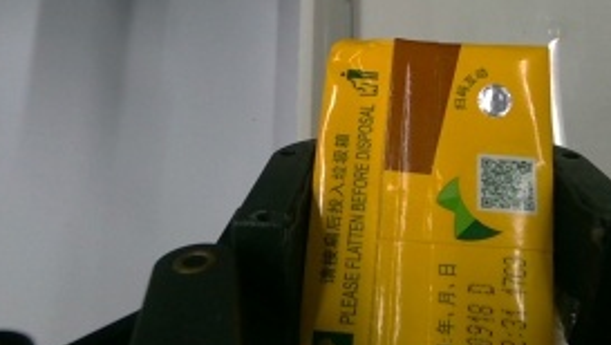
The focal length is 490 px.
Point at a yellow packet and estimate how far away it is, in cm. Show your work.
Pixel: (426, 328)
Opposite edges: (312, 225), (551, 225)
Size in the image = 551 − 312 = 239 px
Physical size ≈ 4.0 cm
Depth = focal length × physical size / size in the image = 490 × 4.0 / 239 = 8.2 cm
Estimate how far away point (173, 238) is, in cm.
18.7
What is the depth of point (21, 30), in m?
0.207
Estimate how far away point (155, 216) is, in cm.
19.0
